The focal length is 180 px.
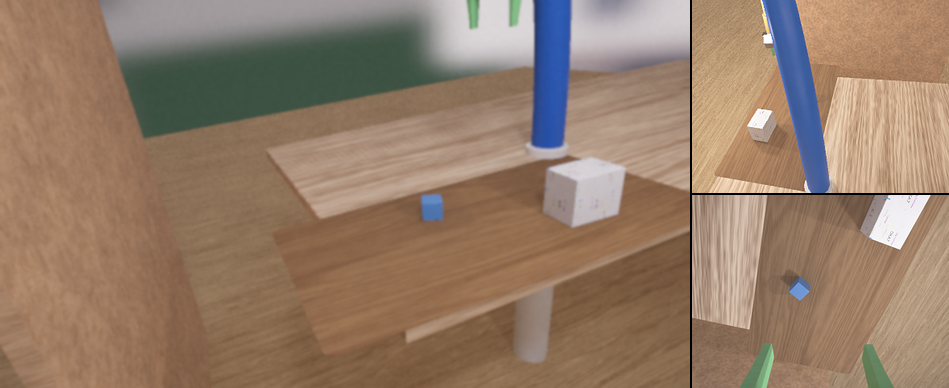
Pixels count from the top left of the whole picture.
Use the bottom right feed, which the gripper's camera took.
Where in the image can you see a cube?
(799, 288)

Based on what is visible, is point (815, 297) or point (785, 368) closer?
point (815, 297)

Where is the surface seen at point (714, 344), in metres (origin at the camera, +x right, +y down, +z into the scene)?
(-0.490, 0.243, 0.824)

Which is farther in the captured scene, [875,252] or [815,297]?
[815,297]

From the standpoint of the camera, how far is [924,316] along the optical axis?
4.041ft

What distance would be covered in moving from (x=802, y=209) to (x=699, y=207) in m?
0.210

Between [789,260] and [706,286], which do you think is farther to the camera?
[706,286]

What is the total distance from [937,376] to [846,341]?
4.858 feet

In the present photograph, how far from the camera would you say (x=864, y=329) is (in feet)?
1.651

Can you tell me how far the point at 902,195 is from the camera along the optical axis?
277 millimetres

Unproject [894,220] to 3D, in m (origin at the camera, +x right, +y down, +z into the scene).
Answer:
(0.122, -0.117, 0.293)

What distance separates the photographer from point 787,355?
55.3 cm

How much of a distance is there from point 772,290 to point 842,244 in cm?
20.4

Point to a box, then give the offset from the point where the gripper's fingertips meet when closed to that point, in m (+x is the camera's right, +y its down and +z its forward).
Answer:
[893, 218], offset (0.121, -0.163, 0.164)

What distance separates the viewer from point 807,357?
55.6 centimetres

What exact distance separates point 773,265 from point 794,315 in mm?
148

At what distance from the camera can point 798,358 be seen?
0.558 metres

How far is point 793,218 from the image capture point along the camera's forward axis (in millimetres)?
367

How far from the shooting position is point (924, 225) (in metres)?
0.372
